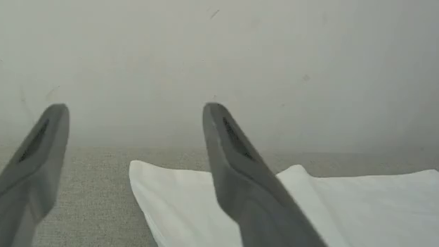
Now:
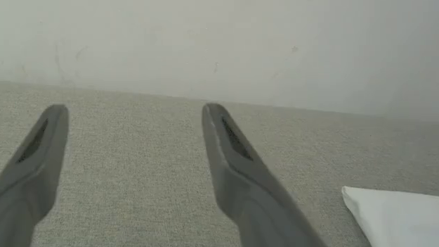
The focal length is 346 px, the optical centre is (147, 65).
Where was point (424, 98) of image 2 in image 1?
out of view
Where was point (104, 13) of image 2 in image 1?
[79, 55]
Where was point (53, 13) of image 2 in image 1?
[15, 56]
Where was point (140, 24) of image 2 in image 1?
[123, 66]
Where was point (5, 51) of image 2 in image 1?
out of view
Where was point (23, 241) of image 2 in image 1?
on the gripper
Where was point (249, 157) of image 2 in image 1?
on the gripper
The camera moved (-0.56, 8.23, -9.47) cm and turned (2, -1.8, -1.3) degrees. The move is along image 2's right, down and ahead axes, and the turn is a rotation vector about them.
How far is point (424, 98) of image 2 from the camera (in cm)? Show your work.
Same point in image 1: out of view, so can't triangulate
Depth by eye ≈ 63.0 cm
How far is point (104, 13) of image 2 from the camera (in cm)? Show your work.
Same point in image 1: (79, 55)
Lens distortion: small
Without the rotation = (79, 55) rotated by (-2, 1.8, 1.3) degrees = (90, 66)
Shift in y = 66 - 13 = 53 px
Pixels from centre = 66 - 65 = 1 px
Depth = (focal length * move down - pixels from centre * move ahead) / shift = (346 * 8.23 - 1 * (-9.47)) / 53 = (2847.58 - (-9.47)) / 53 = 2857.05 / 53 = 53.9 cm
